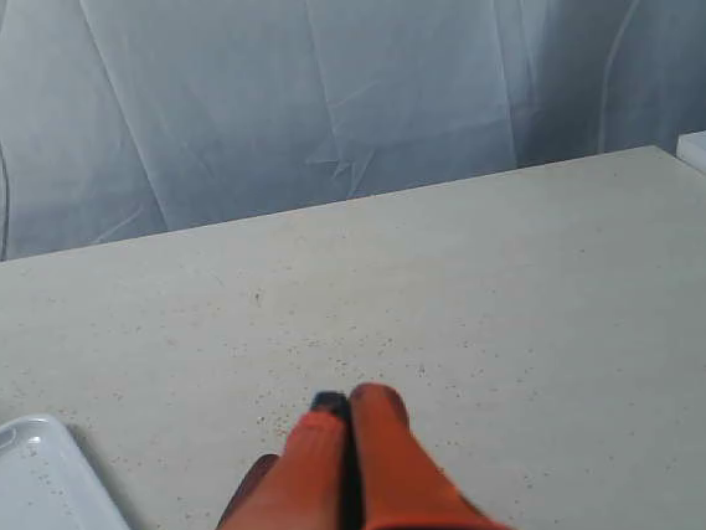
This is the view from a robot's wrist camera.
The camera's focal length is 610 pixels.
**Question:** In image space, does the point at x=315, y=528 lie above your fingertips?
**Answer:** no

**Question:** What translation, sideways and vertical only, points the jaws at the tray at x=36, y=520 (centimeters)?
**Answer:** left: 18.0 centimetres; down: 18.9 centimetres

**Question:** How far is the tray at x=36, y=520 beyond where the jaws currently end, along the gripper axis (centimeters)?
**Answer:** roughly 18.9 centimetres

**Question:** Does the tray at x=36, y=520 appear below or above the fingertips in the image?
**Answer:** below

